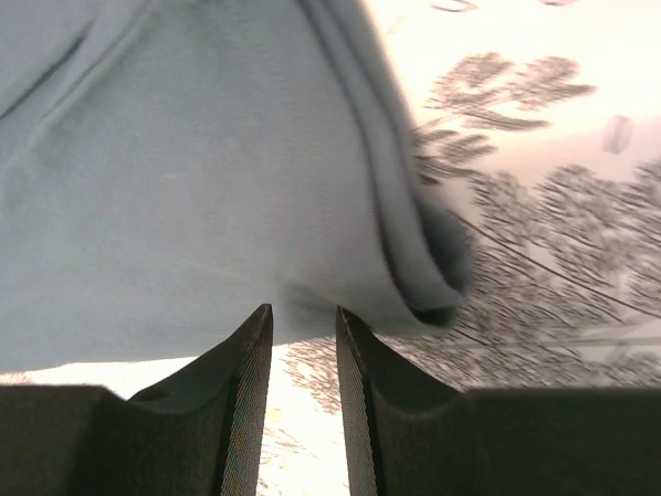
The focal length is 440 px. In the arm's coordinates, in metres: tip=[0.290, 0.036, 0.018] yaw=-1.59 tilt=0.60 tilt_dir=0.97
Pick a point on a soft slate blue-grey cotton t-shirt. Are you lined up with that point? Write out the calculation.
Soft slate blue-grey cotton t-shirt: at (182, 158)
Spot straight below the gripper: (320, 295)
Offset right in the image ≈ -0.055 m
Offset up in the image ≈ 0.043 m
Image right, in the arm's axes = (cos(yaw), sin(yaw)) = (cos(-1.59), sin(-1.59)) = (-0.019, -1.000)
Image up, in the arm's axes = (-sin(yaw), cos(yaw)) = (1.000, -0.019)
Move = offset right * image right + offset up * image up = -0.055 * (-0.019, -1.000) + 0.043 * (1.000, -0.019) = (0.044, 0.054) m
Target = tip + move = (0.290, 0.036) + (0.044, 0.054) = (0.334, 0.090) m
Length of the move = sqrt(0.044^2 + 0.054^2) = 0.070 m
Lined up (within 0.02 m)? 0.070 >= 0.02, so no
